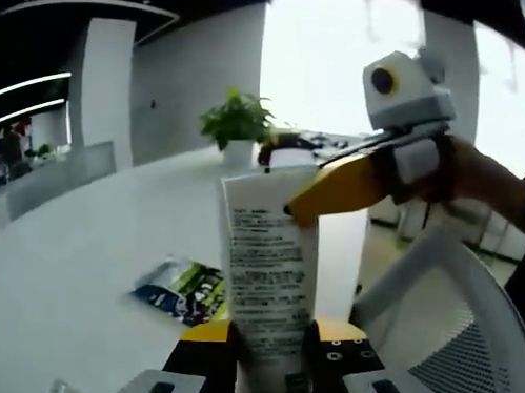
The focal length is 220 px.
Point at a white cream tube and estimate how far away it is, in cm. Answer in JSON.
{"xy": [269, 263], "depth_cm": 11.0}
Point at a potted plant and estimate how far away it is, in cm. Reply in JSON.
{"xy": [239, 123], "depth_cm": 87.2}
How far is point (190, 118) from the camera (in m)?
2.442
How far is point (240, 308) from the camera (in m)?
0.107
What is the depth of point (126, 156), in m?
2.329
